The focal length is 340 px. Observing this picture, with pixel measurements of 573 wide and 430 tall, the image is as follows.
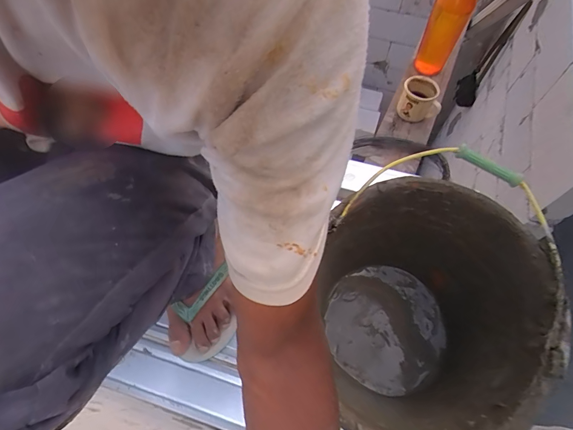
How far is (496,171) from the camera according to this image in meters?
0.386

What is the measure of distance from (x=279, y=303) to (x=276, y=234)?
0.051 metres

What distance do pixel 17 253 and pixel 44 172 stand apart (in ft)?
0.241

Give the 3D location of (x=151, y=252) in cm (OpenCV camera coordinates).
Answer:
(-9.8, 2.7, 24.3)

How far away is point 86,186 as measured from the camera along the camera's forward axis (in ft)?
0.746

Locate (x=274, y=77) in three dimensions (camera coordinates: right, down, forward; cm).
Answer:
(-0.5, -5.5, 13.4)

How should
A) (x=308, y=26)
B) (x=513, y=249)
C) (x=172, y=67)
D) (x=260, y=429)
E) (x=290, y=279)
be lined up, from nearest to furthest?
(x=308, y=26) → (x=172, y=67) → (x=290, y=279) → (x=260, y=429) → (x=513, y=249)

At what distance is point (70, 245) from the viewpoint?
0.193 metres

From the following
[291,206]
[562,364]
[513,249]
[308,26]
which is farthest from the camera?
[513,249]

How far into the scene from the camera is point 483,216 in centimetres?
40.0

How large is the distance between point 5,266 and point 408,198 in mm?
391

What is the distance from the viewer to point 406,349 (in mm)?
489

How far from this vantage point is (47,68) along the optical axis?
199 millimetres

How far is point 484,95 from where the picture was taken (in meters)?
1.838

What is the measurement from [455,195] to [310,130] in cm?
31.4

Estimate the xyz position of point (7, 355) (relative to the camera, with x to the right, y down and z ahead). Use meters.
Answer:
(-0.127, 0.064, 0.154)

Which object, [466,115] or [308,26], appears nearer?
[308,26]

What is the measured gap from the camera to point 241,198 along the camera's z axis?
0.185 meters

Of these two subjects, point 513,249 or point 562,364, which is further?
point 513,249

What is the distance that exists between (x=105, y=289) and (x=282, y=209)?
117mm

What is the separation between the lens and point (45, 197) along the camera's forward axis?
0.204m

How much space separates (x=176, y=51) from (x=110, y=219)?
0.130 metres

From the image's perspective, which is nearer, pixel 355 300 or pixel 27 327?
pixel 27 327
